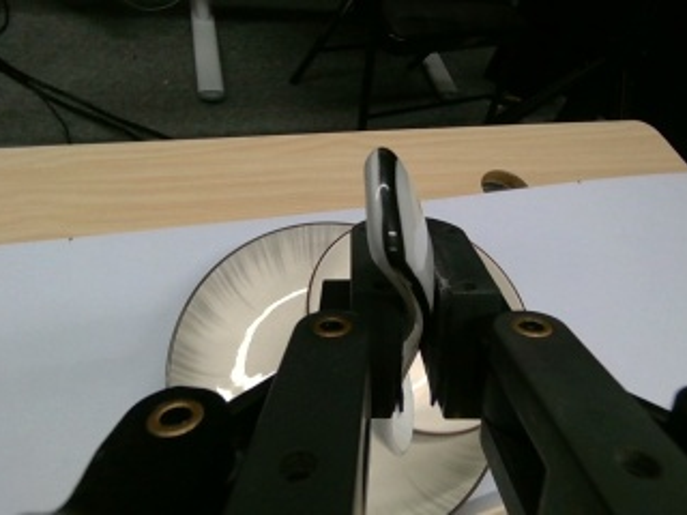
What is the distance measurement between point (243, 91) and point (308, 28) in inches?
16.13

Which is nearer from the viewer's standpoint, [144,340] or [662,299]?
[144,340]

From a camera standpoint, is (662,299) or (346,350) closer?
(346,350)

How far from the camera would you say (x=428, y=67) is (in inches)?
60.20

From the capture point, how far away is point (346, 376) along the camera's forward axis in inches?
2.51

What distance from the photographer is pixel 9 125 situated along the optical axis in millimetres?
1156

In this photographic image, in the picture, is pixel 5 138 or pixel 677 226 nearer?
pixel 677 226

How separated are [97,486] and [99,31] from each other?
65.05 inches

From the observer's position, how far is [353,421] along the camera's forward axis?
0.056m

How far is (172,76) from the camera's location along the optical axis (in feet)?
4.394

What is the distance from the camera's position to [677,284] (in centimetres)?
36.5

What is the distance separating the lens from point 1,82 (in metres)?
1.223

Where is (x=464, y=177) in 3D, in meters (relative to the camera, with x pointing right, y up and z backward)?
(0.113, 0.075, -0.426)

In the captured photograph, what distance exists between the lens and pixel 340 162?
0.408 metres

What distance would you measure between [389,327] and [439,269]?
0.016 meters

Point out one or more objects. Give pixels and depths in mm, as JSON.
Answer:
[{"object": "plate", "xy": [230, 322], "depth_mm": 274}, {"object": "white spoon", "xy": [391, 219], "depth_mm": 87}]

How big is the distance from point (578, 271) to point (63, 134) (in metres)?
1.227

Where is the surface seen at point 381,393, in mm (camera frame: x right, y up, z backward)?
(7, -24, -81)
